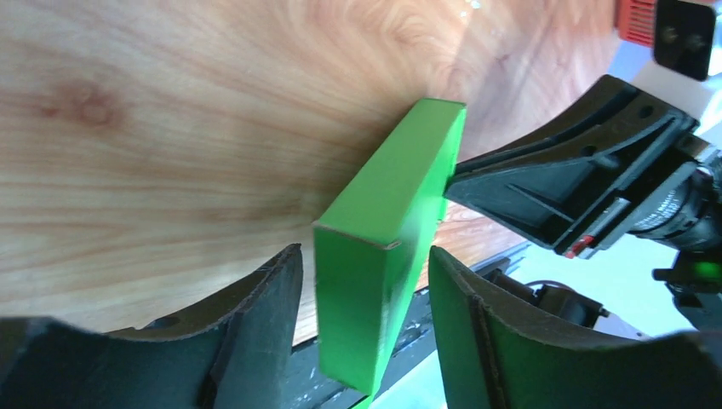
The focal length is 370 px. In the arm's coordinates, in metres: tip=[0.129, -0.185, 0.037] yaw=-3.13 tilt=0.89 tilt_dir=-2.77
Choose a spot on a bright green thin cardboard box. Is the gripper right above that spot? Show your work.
Bright green thin cardboard box: pixel (375, 229)
Spot straight below the gripper: (364, 251)
Offset right in the image ≈ -0.020 m, after correcting for the viewing angle (in raw pixels, the point is right of the landing spot)
Offset up in the image ≈ 0.034 m
Image right, in the arm's axes = (cos(yaw), sin(yaw)) = (cos(-3.13), sin(-3.13)) = (-1.000, -0.012)
Image up, in the arm's axes = (-sin(yaw), cos(yaw)) = (0.012, -1.000)
Move = offset right * image right + offset up * image up = -0.020 * (-1.000, -0.012) + 0.034 * (0.012, -1.000) = (0.020, -0.034) m
Goal = tip + move = (0.129, -0.185) + (0.020, -0.034) = (0.149, -0.219) m
Length of the move = sqrt(0.020^2 + (-0.034)^2) = 0.039 m
Lined up (within 0.02 m)? 0.039 >= 0.02, so no
